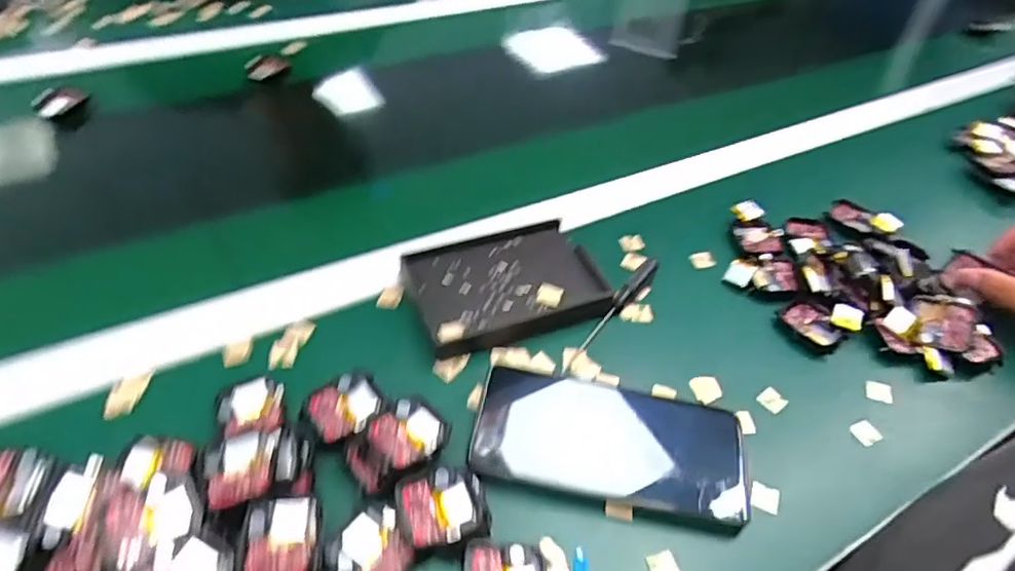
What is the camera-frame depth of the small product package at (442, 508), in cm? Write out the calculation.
Edges: (398, 517), (484, 495)
Real span parallel to the image plane ≈ 4.8 cm
Span in pixels = √((484 − 398)² + (517 − 495)²) = 89 px
Focal length ≈ 620 px
Depth = focal length × real span / span in pixels = 620 × 4.8 / 89 = 33.4 cm
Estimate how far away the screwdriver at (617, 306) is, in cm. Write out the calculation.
Edges: (659, 264), (561, 372)
Real span parallel to the image plane ≈ 10.7 cm
Span in pixels = √((659 − 561)² + (372 − 264)²) = 146 px
Depth = focal length × real span / span in pixels = 620 × 10.7 / 146 = 45.4 cm
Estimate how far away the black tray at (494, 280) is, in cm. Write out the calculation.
Edges: (416, 312), (598, 268)
Real span parallel to the image plane ≈ 13.9 cm
Span in pixels = √((598 − 416)² + (312 − 268)²) = 187 px
Depth = focal length × real span / span in pixels = 620 × 13.9 / 187 = 46.1 cm
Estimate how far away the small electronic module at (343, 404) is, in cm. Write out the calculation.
Edges: (311, 425), (378, 388)
Real span parallel to the image plane ≈ 4.6 cm
Span in pixels = √((378 − 311)² + (425 − 388)²) = 77 px
Depth = focal length × real span / span in pixels = 620 × 4.6 / 77 = 37.0 cm
